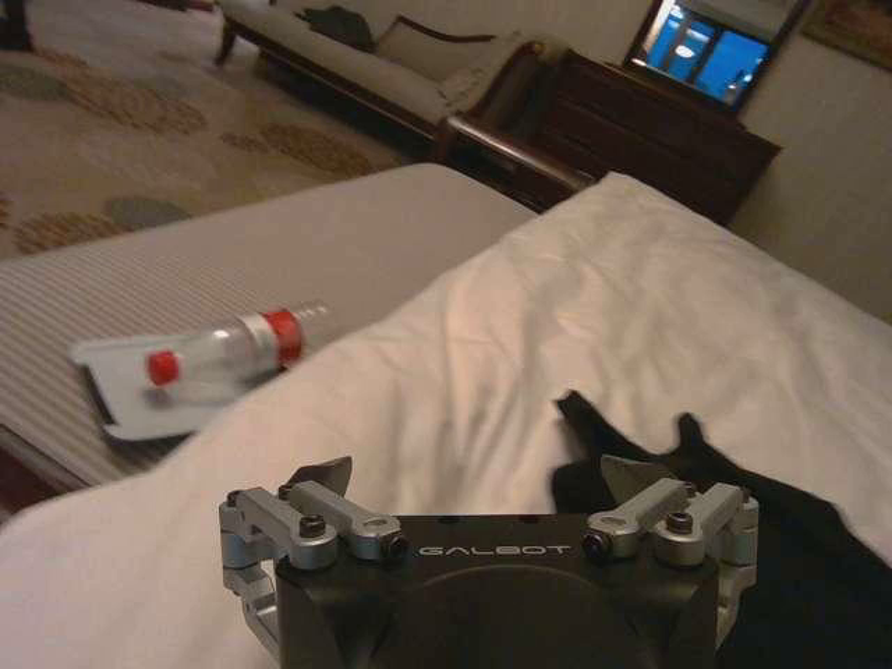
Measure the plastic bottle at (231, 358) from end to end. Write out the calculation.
Real span ≈ 19.3 cm
Endpoints: (159, 386), (332, 320)
Apparent span = sqrt((332 - 159)^2 + (386 - 320)^2) = 185 px
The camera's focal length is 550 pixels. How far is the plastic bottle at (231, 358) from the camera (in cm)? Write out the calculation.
Distance from the camera = focal length * real span / apparent span = 550 * 19.3 / 185 = 57.4 cm
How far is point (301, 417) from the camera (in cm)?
31.5
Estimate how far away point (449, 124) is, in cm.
162.8
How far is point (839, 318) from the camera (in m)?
1.11
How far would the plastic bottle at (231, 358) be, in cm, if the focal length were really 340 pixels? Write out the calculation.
Distance from the camera = focal length * real span / apparent span = 340 * 19.3 / 185 = 35.5 cm
